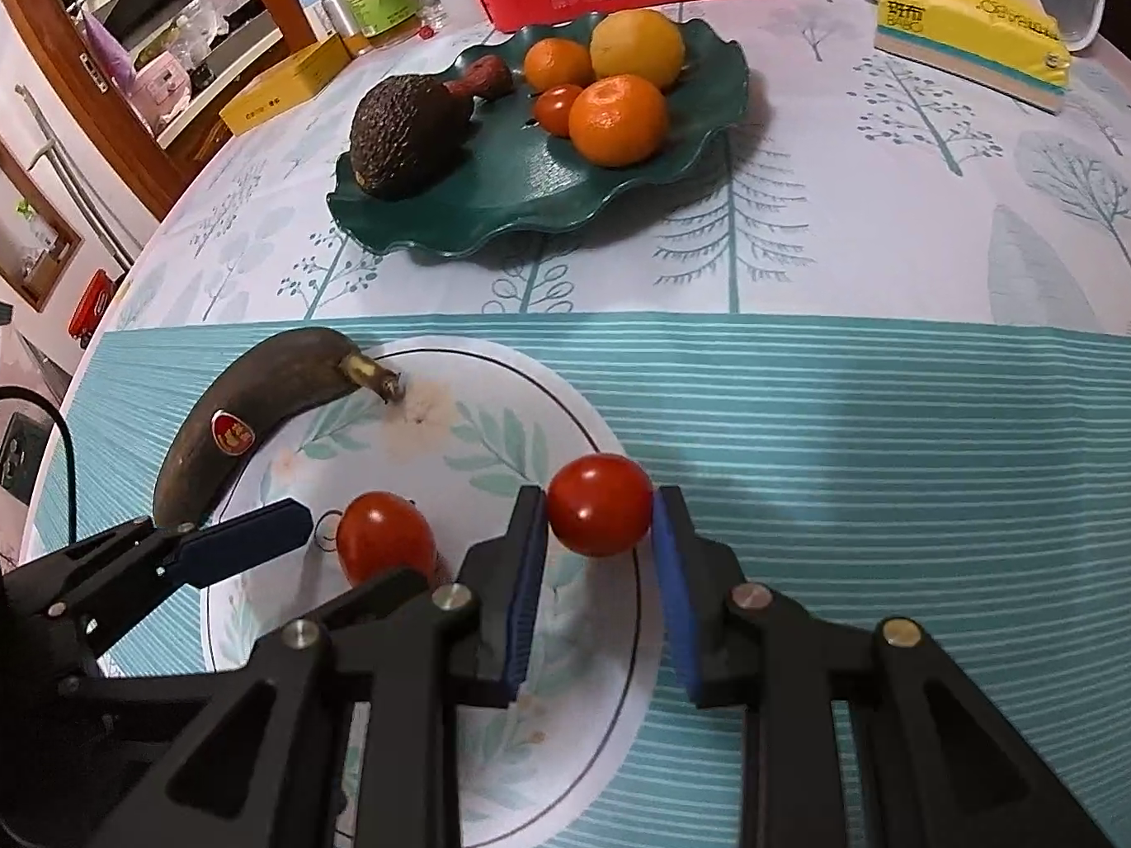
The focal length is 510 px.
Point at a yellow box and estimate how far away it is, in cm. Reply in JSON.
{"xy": [291, 82], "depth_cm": 44.5}
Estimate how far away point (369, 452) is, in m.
0.18
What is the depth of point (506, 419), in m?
0.17
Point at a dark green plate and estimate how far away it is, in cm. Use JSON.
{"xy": [525, 179], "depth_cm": 23.3}
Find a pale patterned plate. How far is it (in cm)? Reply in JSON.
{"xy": [488, 421], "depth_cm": 17.2}
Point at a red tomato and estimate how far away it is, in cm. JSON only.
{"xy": [598, 499], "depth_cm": 11.5}
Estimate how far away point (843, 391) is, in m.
0.15
